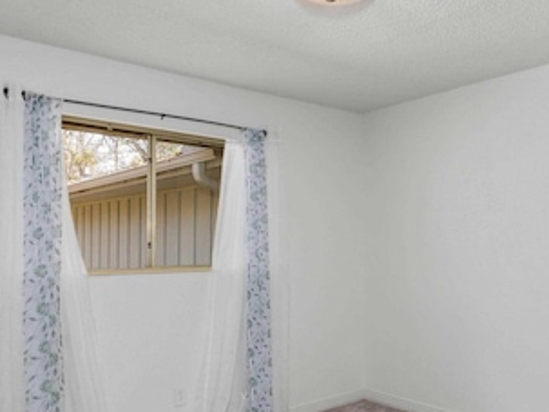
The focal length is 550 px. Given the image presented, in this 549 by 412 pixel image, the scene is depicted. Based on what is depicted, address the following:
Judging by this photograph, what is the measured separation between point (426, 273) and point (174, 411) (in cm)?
203

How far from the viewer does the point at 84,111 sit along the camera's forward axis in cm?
340

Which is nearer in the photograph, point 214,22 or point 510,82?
point 214,22

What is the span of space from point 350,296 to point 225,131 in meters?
1.68

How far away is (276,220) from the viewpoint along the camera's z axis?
3.97 m

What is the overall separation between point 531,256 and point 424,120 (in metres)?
1.37

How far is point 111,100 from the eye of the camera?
11.5 ft

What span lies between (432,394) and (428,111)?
7.05 feet

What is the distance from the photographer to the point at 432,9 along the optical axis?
2.60 m

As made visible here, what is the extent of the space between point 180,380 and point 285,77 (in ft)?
6.90

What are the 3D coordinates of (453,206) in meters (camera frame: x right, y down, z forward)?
(1.31, 0.00, 3.84)

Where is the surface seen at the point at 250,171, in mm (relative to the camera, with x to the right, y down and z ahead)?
(-141, -230, 3891)

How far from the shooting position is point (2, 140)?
10.2 feet

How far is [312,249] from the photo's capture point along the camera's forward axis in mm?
4278

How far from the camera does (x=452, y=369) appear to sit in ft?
12.4

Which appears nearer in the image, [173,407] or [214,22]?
[214,22]

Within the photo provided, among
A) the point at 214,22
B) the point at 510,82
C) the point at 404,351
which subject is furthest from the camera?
the point at 404,351

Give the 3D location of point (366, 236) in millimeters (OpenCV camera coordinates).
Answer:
(801, 266, 4581)

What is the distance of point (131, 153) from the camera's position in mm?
3720

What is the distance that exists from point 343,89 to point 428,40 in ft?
3.48

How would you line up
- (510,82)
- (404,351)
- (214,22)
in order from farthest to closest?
(404,351) → (510,82) → (214,22)

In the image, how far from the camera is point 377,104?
437 centimetres

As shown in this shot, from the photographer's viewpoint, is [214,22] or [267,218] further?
[267,218]
